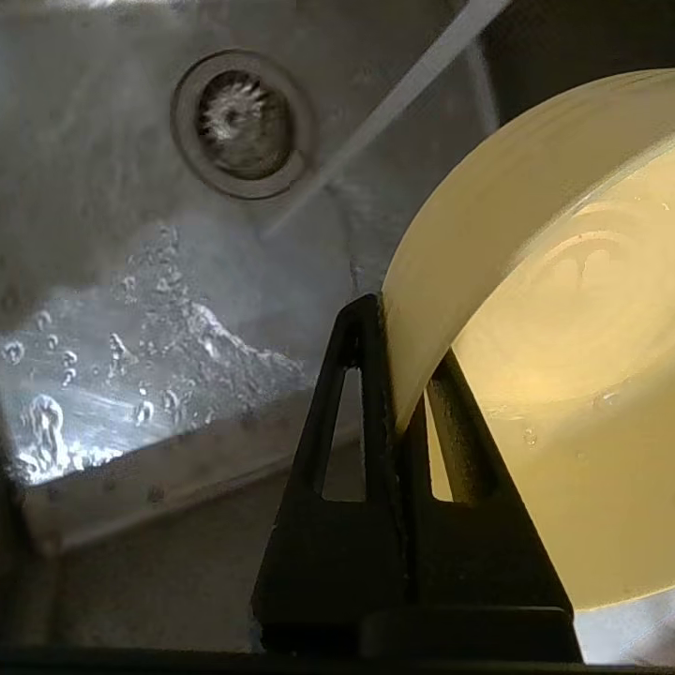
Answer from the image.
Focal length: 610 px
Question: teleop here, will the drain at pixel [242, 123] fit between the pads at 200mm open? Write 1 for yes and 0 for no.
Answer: 1

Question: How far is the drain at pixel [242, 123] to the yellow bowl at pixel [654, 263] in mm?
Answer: 400mm

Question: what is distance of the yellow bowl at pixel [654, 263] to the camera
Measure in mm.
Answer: 158mm

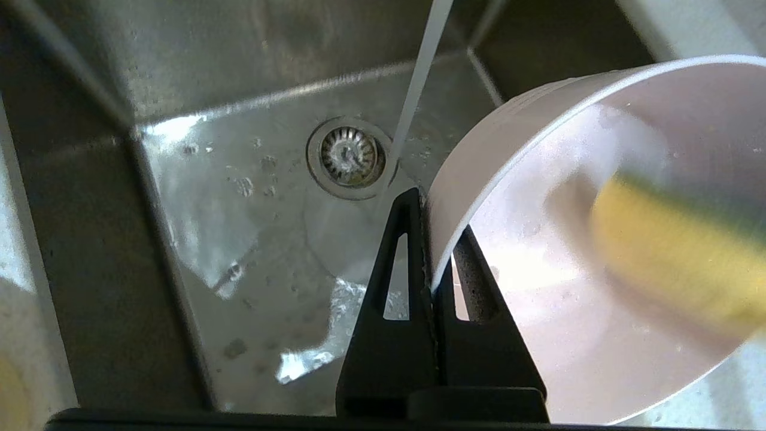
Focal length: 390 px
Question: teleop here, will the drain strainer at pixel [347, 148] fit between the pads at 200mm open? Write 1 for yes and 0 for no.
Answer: 1

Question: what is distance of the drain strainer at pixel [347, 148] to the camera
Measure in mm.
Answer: 510mm

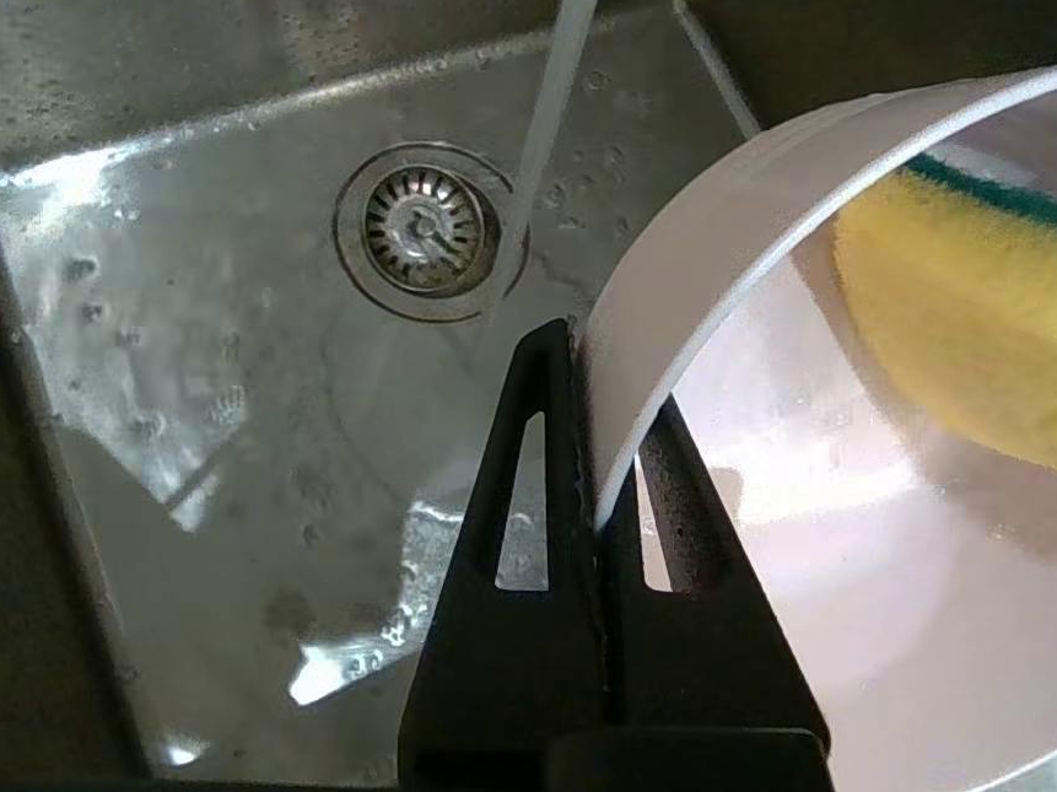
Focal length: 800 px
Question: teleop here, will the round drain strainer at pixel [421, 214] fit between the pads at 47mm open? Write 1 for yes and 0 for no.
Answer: 0

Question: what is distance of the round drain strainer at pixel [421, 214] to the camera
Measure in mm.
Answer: 495mm

